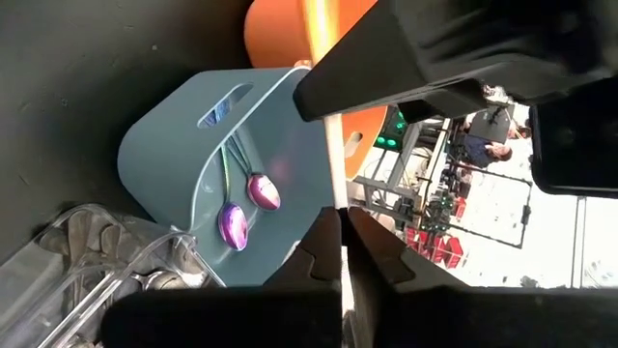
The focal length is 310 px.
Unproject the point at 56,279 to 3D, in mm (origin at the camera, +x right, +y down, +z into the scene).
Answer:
(-205, 84, 251)

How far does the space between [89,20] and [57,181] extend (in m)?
0.121

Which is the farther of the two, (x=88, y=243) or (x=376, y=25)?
(x=88, y=243)

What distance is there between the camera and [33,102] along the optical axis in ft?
0.688

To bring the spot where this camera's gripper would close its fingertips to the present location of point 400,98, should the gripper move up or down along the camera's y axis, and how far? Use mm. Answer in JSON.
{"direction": "up", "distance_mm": 46}

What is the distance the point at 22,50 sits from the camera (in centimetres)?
19.8

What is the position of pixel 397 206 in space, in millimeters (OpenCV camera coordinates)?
(1073, 376, 3829)

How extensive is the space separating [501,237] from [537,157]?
4160 millimetres

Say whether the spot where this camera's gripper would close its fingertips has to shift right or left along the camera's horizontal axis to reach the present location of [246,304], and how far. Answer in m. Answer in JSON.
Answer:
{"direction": "left", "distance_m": 0.018}

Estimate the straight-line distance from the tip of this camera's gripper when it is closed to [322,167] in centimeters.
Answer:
31.6

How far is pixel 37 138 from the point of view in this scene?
21.6 centimetres

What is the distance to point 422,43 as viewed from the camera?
0.098 meters

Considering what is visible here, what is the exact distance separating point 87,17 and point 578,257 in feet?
14.948

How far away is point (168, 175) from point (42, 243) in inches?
4.52

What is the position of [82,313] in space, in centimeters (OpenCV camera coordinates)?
(-12.6, 7.7, 17.3)

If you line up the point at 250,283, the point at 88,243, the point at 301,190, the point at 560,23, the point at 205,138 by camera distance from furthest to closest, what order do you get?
the point at 301,190 → the point at 250,283 → the point at 88,243 → the point at 205,138 → the point at 560,23

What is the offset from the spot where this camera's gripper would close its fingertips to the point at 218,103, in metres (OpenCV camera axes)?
(-0.083, -0.076, 0.143)

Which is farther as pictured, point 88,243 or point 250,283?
point 250,283

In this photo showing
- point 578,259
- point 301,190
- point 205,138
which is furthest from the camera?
point 578,259

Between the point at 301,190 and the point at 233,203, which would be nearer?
the point at 233,203

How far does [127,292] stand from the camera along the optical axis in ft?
1.030

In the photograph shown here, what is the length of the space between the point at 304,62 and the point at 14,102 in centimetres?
21.3

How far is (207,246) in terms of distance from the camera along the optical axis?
405mm

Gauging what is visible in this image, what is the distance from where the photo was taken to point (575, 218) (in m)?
3.476

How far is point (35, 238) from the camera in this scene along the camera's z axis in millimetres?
231

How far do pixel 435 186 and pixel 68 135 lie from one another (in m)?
3.741

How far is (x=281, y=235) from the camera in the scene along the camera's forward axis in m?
0.475
